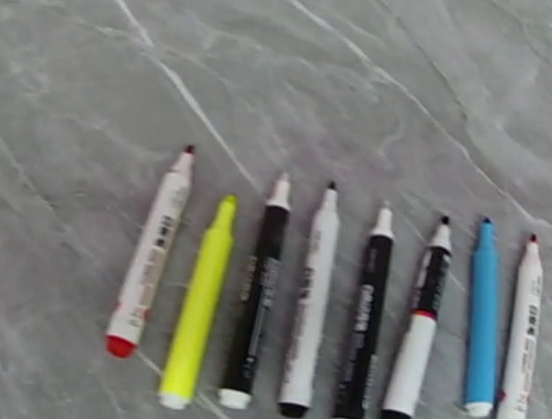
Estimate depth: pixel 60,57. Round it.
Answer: 38 cm.
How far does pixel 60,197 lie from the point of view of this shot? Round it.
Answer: 33 cm.
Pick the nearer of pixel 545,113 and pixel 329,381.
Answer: Pixel 329,381.
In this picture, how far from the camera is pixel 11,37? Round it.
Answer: 38 cm.
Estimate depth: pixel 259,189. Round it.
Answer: 35 cm.
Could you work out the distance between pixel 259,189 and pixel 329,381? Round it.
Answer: 12 cm.
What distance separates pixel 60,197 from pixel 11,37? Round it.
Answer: 15 cm.
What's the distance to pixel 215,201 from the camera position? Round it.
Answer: 34 cm.
